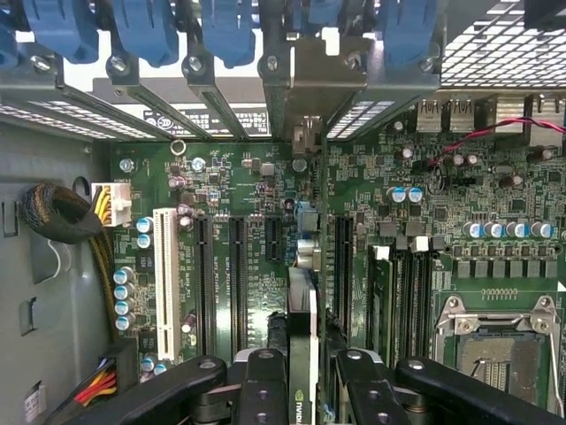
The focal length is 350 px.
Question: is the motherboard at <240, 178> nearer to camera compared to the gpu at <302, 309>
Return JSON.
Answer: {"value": false}

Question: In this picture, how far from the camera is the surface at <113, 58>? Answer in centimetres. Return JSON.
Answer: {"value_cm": 8.9}

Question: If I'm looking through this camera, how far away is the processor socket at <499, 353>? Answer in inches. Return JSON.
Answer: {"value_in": 8.2}

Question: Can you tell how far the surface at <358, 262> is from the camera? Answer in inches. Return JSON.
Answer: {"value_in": 8.1}

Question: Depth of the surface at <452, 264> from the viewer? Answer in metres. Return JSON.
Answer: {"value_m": 0.206}

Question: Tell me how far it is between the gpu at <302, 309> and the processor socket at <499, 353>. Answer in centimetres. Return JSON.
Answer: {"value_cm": 16.1}

